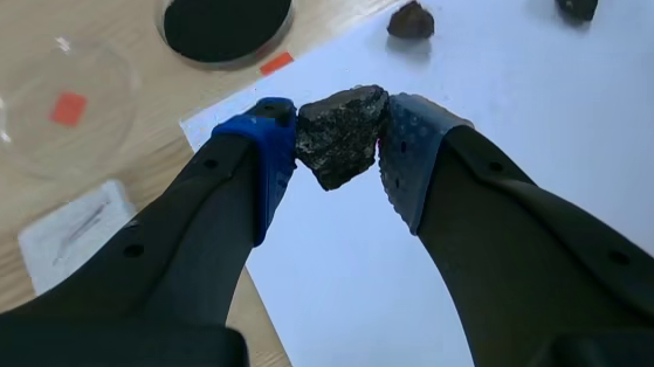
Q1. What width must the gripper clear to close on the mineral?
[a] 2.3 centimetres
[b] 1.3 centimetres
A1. a

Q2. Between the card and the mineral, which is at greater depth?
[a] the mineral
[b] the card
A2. b

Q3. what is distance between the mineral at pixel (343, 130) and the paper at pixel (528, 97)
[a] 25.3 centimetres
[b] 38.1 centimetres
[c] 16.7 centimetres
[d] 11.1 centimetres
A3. c

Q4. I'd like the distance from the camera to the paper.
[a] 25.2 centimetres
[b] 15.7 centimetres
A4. a

